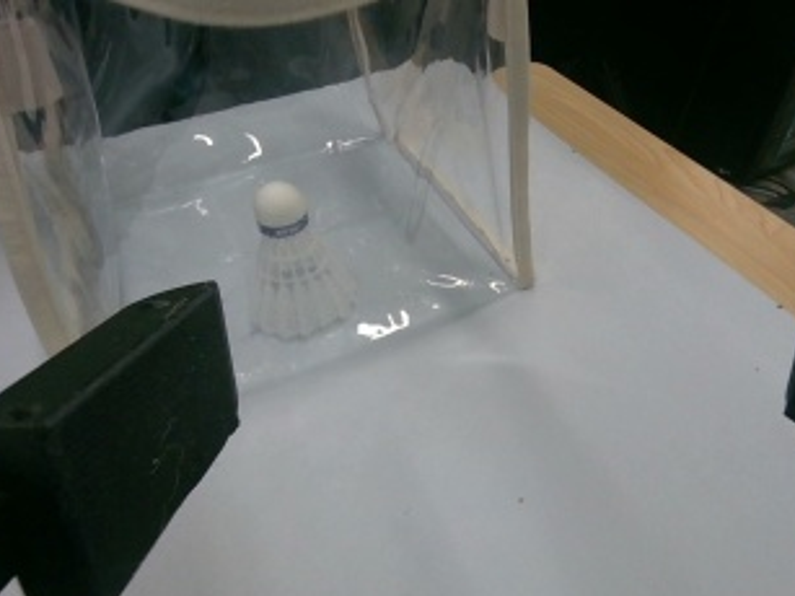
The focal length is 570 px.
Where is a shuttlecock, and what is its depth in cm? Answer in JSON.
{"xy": [291, 273], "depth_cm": 34.8}
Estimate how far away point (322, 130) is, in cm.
46.2
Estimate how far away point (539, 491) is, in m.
0.256
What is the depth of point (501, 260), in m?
0.354
